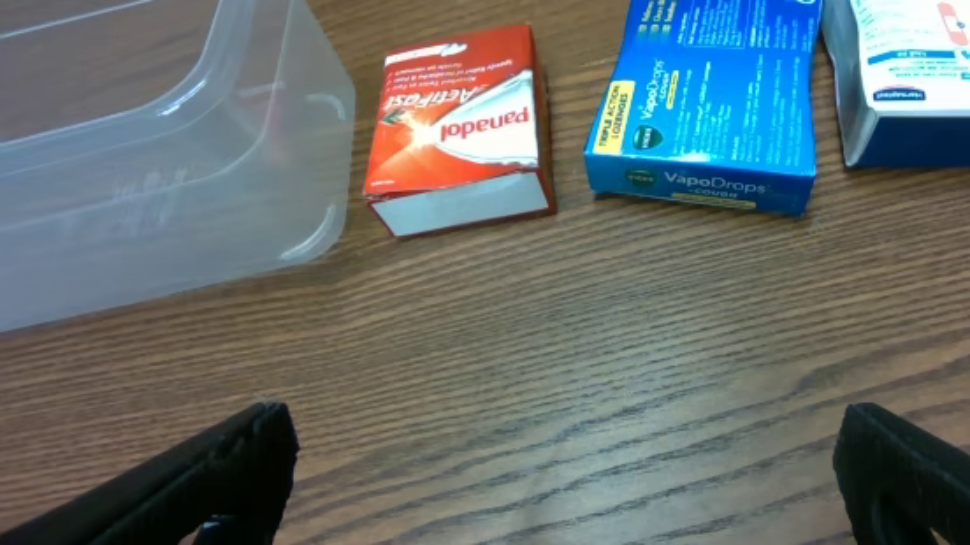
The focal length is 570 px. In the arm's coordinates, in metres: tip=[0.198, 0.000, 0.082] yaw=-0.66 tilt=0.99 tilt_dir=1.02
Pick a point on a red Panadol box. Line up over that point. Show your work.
Red Panadol box: pixel (456, 134)
Going straight down, the gripper lands at: (605, 500)
Offset right in the image ≈ -0.053 m
Offset up in the image ≈ 0.129 m
Image right, in the arm's axes = (cos(yaw), sin(yaw)) = (cos(-0.66), sin(-0.66)) = (0.790, -0.613)
Image up, in the arm's axes = (-sin(yaw), cos(yaw)) = (0.613, 0.790)
Move = offset right × image right + offset up × image up = -0.053 × (0.790, -0.613) + 0.129 × (0.613, 0.790) = (0.037, 0.134) m
New position = tip + move = (0.198, 0.000) + (0.037, 0.134) = (0.235, 0.134) m
Distance to move = √(0.037² + 0.134²) = 0.139 m
Lined up already (within 0.02 m)? 0.139 ≥ 0.02, so no
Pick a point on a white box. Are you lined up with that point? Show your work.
White box: pixel (967, 34)
Going straight down, the gripper lands at: (605, 500)
Offset right in the image ≈ 0.134 m
Offset up in the image ≈ 0.142 m
Image right, in the arm's axes = (cos(yaw), sin(yaw)) = (cos(-0.66), sin(-0.66)) = (0.790, -0.613)
Image up, in the arm's axes = (-sin(yaw), cos(yaw)) = (0.613, 0.790)
Move = offset right × image right + offset up × image up = 0.134 × (0.790, -0.613) + 0.142 × (0.613, 0.790) = (0.193, 0.030) m
New position = tip + move = (0.198, 0.000) + (0.193, 0.030) = (0.391, 0.030) m
Distance to move = √(0.193² + 0.030²) = 0.195 m
Lined up (within 0.02 m)? 0.195 ≥ 0.02, so no
